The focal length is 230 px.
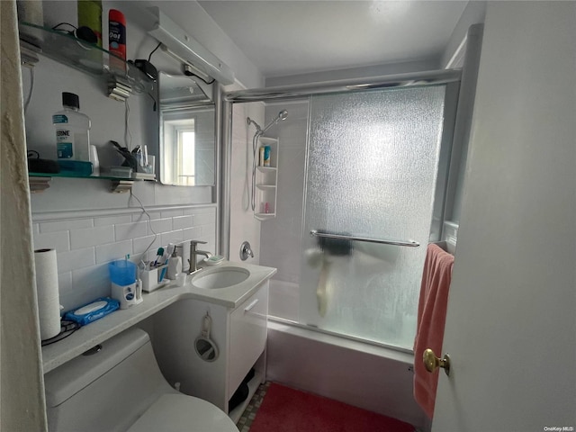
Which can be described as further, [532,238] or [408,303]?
[408,303]

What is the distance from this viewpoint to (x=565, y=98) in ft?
1.07

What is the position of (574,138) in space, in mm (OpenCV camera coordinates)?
(383, -104, 306)

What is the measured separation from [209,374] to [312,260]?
933mm

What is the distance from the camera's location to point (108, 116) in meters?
0.97

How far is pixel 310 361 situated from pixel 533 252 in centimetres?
154

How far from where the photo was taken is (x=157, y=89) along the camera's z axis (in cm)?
117

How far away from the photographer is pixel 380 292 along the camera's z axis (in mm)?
1555

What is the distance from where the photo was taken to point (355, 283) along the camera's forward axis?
161 centimetres

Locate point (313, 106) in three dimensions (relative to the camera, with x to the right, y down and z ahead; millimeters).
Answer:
(178, -758, 1586)

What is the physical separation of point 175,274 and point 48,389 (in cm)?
58

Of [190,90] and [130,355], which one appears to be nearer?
[130,355]

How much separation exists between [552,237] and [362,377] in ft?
4.95

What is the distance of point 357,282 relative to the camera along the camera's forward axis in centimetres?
160

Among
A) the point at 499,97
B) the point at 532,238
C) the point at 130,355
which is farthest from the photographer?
the point at 130,355

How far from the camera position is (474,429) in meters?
0.47

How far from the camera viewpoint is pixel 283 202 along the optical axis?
2541 millimetres

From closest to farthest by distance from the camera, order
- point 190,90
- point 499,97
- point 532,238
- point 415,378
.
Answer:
1. point 532,238
2. point 499,97
3. point 415,378
4. point 190,90

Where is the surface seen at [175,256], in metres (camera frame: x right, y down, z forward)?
(-0.60, 0.22, 1.21)

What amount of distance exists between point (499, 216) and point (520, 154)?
0.12 metres

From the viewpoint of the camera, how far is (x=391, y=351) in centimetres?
148

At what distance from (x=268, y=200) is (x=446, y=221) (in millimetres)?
1690

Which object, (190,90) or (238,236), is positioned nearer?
(190,90)
